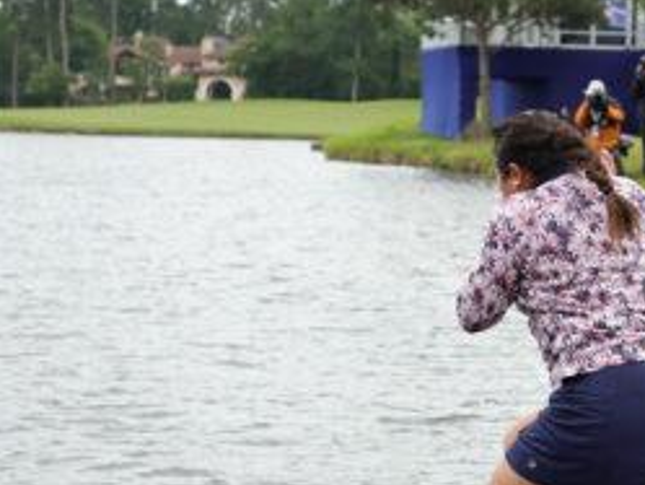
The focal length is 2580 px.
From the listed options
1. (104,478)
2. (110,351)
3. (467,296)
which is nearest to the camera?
(467,296)

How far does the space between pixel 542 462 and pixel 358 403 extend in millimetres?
11630

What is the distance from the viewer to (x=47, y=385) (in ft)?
71.5

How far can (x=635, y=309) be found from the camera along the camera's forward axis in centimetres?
858

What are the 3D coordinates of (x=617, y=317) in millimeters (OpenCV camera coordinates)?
(981, 249, 8542)

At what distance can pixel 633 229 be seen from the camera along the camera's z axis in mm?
8582

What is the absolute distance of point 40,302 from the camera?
31.1 metres

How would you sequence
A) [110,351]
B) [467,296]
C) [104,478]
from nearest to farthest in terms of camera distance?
[467,296], [104,478], [110,351]

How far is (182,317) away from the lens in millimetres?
28711

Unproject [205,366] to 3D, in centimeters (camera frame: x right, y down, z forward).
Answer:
(-105, 112, 2332)

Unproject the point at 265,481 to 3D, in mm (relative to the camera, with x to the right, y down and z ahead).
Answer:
(-358, 1495, 16185)

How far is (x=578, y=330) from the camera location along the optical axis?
8.55m

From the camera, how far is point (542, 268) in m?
8.54

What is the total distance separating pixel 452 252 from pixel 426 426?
66.5 ft

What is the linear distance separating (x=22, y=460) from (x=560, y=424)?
903 cm

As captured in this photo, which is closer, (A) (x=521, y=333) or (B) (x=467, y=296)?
(B) (x=467, y=296)

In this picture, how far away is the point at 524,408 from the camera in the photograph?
794 inches

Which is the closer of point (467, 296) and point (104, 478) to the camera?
point (467, 296)

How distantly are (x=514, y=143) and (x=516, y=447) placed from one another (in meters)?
1.06

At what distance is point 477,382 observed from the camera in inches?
864

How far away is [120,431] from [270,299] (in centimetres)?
1276

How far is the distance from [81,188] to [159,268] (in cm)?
3268
